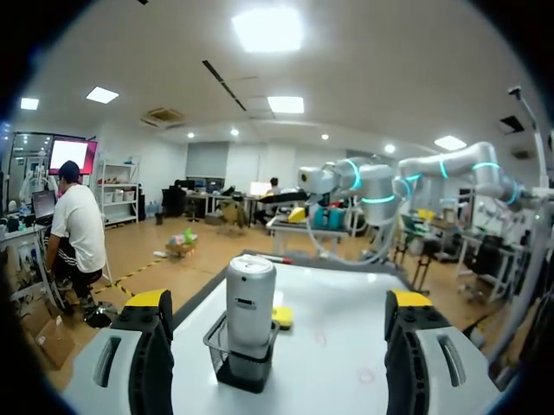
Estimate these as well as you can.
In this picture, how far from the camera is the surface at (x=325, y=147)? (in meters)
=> 4.749 m
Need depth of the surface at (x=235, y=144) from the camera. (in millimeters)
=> 4993 mm
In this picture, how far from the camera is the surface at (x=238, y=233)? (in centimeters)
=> 408.5 cm
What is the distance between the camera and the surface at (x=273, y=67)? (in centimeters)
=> 180.2 cm
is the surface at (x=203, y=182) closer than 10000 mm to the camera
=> yes
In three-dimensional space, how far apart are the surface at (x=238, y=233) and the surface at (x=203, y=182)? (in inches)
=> 87.8 in
